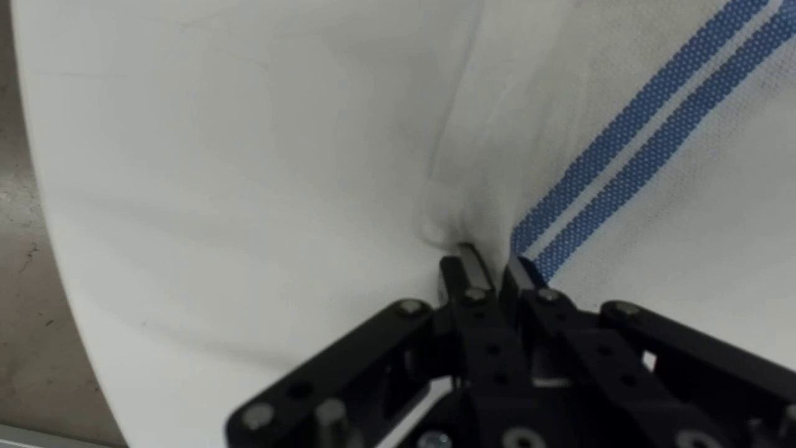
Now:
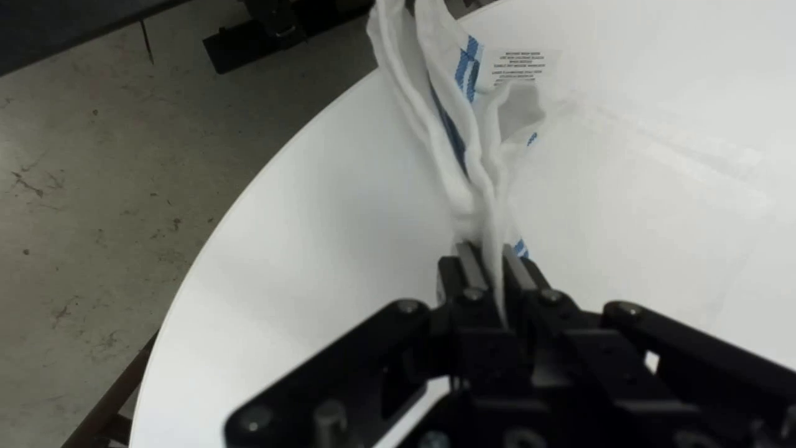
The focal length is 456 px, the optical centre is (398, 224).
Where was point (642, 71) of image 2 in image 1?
out of view
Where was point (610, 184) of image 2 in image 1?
out of view
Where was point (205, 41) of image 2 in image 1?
out of view
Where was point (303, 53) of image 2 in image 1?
out of view
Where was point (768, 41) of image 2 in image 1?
out of view
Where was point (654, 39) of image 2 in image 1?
out of view
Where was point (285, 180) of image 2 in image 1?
out of view
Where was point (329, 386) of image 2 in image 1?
on the gripper
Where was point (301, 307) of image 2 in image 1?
out of view
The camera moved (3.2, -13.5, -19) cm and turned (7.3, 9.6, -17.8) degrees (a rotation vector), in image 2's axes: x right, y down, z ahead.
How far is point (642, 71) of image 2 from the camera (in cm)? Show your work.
Same point in image 1: out of view, so can't triangulate
Depth by eye ~ 31.2 cm
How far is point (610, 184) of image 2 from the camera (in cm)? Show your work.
Same point in image 1: out of view, so can't triangulate
Depth by eye ~ 33.1 cm
